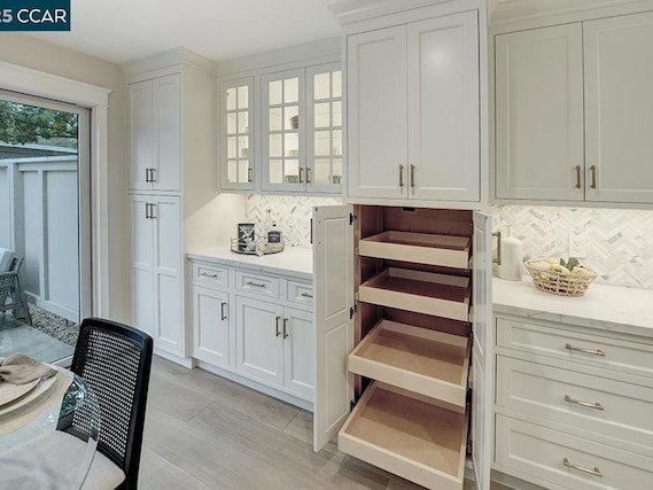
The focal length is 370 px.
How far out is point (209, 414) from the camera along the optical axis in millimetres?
2505

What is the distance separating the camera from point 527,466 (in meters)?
1.85

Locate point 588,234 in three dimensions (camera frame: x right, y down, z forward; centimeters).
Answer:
(153, -6, 222)

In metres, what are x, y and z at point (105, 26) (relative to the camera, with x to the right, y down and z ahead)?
(-1.53, -1.50, 2.49)

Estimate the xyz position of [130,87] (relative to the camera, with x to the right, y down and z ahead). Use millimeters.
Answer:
(-1759, -1407, 3238)

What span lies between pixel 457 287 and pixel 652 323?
0.97m

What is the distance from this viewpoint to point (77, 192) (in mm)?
3114

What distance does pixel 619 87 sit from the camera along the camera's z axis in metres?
1.88

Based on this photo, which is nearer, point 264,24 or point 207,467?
point 207,467

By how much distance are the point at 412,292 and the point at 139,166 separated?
2586mm

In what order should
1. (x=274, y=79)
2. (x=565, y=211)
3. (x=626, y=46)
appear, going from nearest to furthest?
(x=626, y=46) → (x=565, y=211) → (x=274, y=79)

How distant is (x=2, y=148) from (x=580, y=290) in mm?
3898

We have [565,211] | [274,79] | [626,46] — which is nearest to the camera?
[626,46]

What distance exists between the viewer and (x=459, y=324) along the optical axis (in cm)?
243

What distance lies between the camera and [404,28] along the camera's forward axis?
78.4 inches

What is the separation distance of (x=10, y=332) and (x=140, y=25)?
2.55 metres

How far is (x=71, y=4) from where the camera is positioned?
2.20m

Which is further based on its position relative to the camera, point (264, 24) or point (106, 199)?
point (106, 199)

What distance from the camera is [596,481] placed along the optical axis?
172 cm

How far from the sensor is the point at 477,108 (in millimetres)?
1851

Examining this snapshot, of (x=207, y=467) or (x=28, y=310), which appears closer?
(x=207, y=467)

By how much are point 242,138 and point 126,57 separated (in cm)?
120

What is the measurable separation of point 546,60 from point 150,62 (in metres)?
2.90
